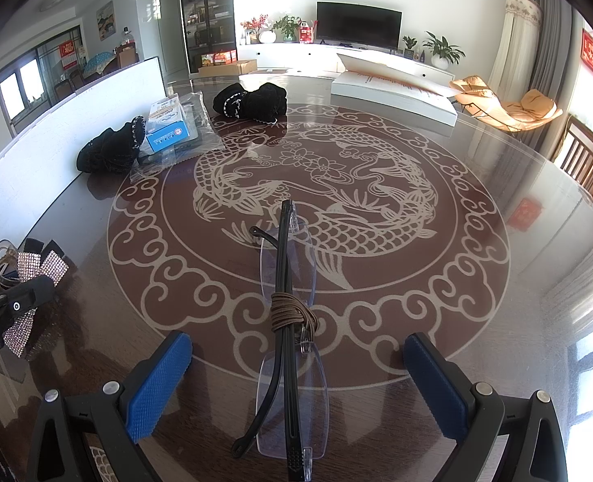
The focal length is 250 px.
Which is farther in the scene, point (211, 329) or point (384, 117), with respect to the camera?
point (384, 117)

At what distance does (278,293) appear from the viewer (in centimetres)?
9.9

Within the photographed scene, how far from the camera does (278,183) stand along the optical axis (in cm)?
19.1

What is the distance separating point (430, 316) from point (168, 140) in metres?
0.264

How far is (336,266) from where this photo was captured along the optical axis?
141mm

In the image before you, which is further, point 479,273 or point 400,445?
point 479,273

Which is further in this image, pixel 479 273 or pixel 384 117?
pixel 384 117

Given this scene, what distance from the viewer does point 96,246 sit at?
0.152 m

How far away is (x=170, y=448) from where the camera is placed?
2.92 inches

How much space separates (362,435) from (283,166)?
0.646ft

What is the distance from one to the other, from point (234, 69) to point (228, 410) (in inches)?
117.95

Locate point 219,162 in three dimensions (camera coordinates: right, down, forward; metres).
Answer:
(-0.070, -0.073, 0.216)

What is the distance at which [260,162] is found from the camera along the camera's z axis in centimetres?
21.3

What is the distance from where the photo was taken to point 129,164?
20.5 centimetres

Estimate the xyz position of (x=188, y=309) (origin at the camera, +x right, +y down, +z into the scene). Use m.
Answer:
(-0.058, 0.036, 0.122)

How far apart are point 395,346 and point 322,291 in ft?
0.158

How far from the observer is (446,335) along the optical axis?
0.111 meters
